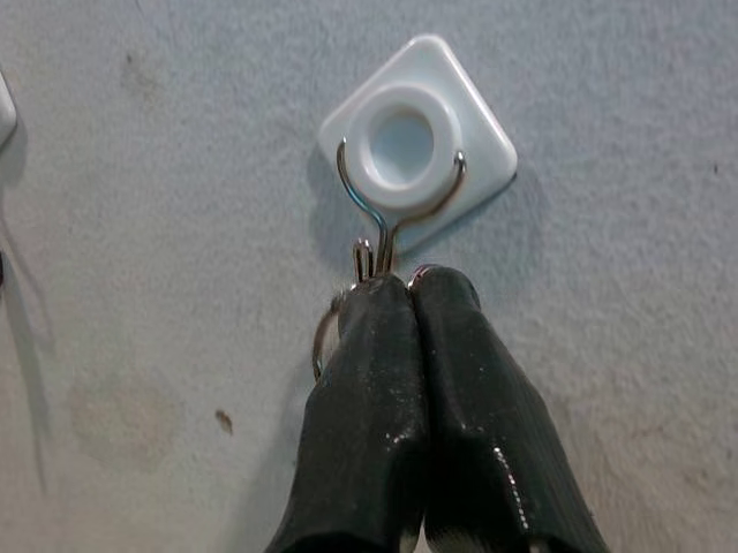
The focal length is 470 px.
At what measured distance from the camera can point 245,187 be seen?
0.477 ft

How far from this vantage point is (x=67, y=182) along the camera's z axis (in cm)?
19.2

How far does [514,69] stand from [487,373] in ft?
0.233

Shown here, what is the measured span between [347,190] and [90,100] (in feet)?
0.404

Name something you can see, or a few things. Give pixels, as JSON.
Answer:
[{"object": "key ring", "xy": [329, 334]}]

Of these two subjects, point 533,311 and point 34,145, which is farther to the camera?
point 34,145

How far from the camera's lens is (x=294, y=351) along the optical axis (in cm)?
14.4

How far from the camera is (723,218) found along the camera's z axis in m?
0.088

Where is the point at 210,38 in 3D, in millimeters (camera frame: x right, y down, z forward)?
(-49, -72, 145)

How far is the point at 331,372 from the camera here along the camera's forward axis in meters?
0.068

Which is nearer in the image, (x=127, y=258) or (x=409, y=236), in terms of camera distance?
(x=409, y=236)

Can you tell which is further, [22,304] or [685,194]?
[22,304]

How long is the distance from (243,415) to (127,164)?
0.101 metres

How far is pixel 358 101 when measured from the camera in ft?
0.389

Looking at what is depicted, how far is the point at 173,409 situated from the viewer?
0.178 meters

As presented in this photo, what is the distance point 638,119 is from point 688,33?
16 millimetres

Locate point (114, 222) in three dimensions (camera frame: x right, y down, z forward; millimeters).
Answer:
(-98, -18, 180)

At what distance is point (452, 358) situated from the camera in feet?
0.229
